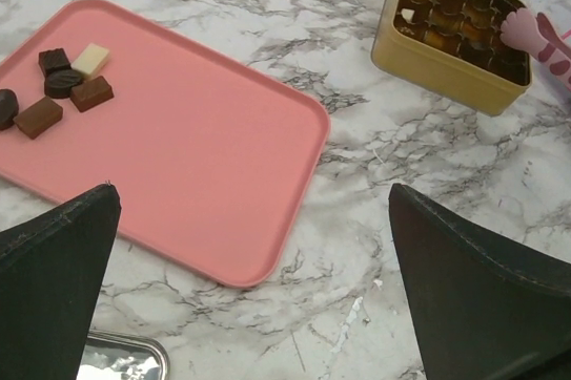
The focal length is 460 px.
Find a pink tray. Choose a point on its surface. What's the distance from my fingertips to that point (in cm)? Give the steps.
Where the fingertips would meet: pixel (252, 194), depth ≈ 14.9 cm
Pink tray: pixel (203, 141), depth ≈ 43.9 cm
Forward = object depth − fingertip depth = 43.9 − 14.9 = 29.0 cm
Right of the fingertips ≈ -6.1 cm
Down from the fingertips ≈ -1.4 cm
Straight-line distance = √(forward² + right² + down²) = √(29.0² + (-6.1)² + (-1.4)²) = 29.7 cm
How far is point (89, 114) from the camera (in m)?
0.424
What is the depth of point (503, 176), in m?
0.515
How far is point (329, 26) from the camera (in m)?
0.582
